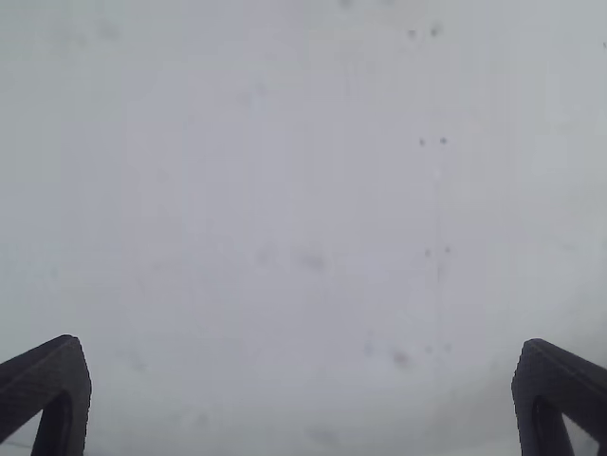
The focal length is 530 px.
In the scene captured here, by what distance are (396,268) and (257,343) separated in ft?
0.658

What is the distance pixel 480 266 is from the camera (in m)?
0.643

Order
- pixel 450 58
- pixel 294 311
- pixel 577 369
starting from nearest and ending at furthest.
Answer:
pixel 577 369, pixel 450 58, pixel 294 311

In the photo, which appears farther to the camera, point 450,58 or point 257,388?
point 257,388

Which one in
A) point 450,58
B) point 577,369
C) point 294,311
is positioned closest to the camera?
point 577,369

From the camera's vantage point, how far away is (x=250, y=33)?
539 mm

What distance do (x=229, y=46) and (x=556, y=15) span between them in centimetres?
41.1

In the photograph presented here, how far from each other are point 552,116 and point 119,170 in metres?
0.536

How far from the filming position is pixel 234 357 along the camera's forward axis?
66.2 cm

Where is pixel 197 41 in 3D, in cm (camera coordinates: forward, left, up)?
(53.7, 12.7, 22.3)

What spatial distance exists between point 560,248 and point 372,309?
274 mm

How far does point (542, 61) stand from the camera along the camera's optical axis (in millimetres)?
556

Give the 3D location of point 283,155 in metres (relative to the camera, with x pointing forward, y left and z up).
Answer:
(0.588, 0.031, 0.096)

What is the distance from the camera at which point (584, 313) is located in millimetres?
666

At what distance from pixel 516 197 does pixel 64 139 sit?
1.854 ft

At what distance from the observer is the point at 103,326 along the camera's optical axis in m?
0.641

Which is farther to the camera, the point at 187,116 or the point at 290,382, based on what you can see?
the point at 290,382

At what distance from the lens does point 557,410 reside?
83mm

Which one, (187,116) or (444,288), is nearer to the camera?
(187,116)

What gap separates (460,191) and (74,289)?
19.98 inches

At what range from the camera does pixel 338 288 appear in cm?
64.4

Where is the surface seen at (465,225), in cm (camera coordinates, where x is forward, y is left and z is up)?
(62.6, -19.1, 1.8)

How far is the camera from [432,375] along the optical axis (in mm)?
678
